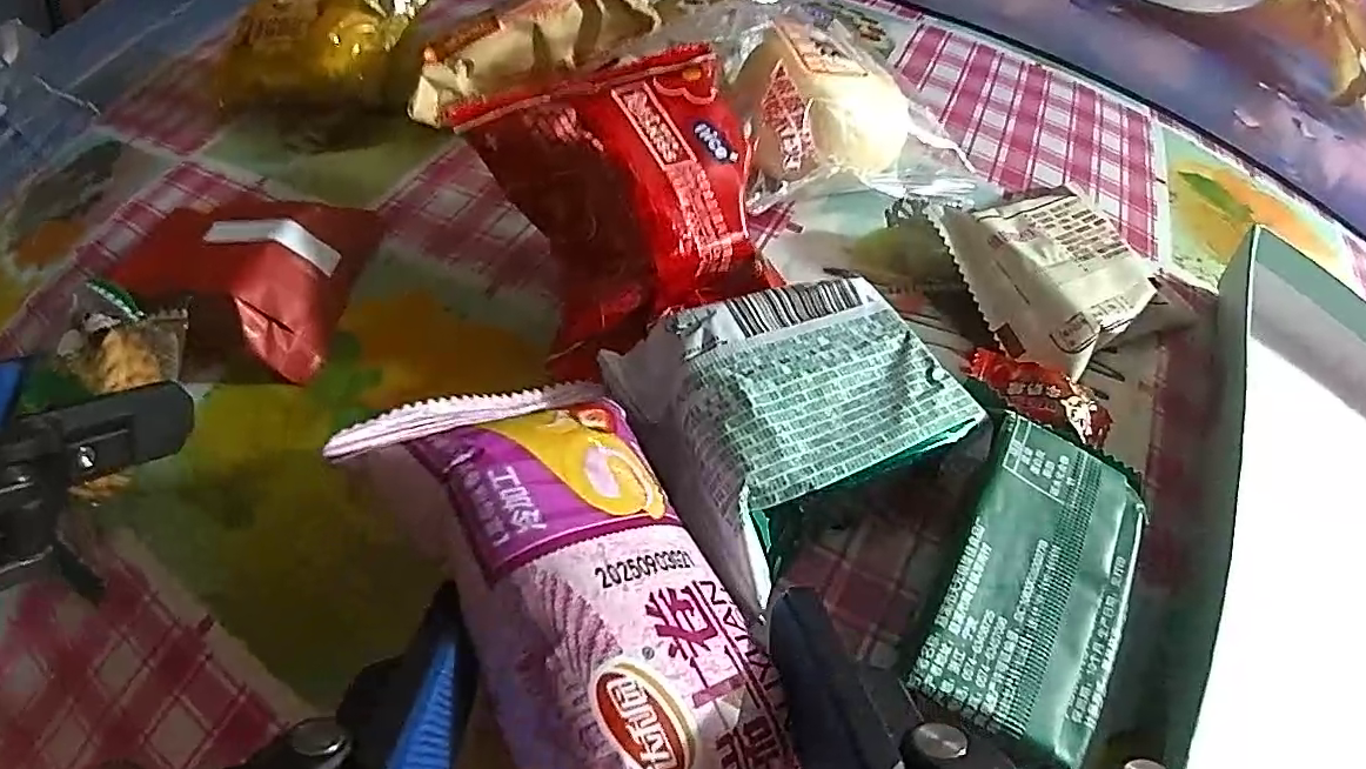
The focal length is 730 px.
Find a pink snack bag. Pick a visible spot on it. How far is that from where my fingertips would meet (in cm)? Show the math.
Where the fingertips would meet: pixel (624, 608), depth ≈ 12.9 cm
Pink snack bag: pixel (636, 693), depth ≈ 9.3 cm
Ahead = object depth - fingertip depth = 9.3 - 12.9 = -3.6 cm
Right of the fingertips ≈ 0.1 cm
Down from the fingertips ≈ 0.2 cm
Total distance = √(ahead² + right² + down²) = √((-3.6)² + 0.1² + 0.2²) = 3.6 cm
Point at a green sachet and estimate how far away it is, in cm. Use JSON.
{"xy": [1015, 646], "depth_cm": 11.0}
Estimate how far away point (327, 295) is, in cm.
19.5
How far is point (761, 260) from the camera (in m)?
0.173
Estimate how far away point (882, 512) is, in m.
0.155
